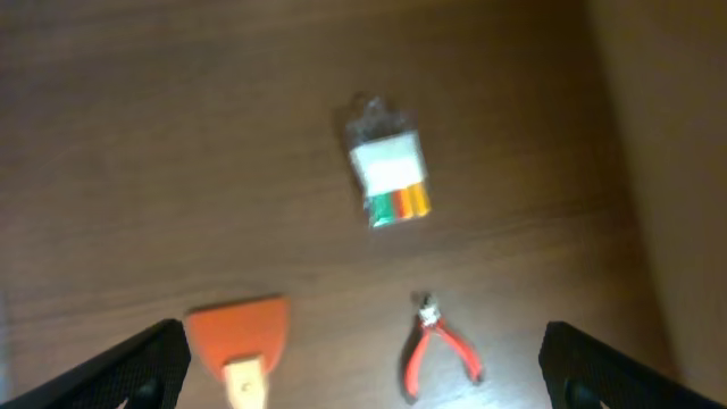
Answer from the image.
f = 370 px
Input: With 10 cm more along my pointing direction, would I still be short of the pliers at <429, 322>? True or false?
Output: True
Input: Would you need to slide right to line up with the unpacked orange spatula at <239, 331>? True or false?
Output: False
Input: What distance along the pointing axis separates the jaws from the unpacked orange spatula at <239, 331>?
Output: 0.207 m
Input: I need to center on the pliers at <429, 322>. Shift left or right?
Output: Right
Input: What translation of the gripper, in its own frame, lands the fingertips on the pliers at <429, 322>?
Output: Right by 0.071 m / down by 0.199 m / forward by 0.225 m
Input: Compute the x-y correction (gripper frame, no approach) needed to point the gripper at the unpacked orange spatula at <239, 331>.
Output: Left by 0.122 m / down by 0.197 m
